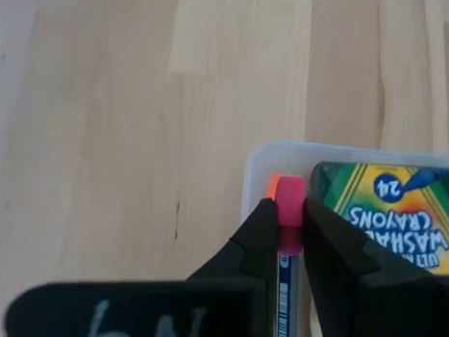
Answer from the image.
If the robot kept only the right half of the image, would the part of the green-and-yellow crayon box at 393,198 still be visible?

Yes.

Sweeping sideways from the photo's centre, which direction gets you to the edge without ever passing the green-and-yellow crayon box at 393,198, right or left?

Left.

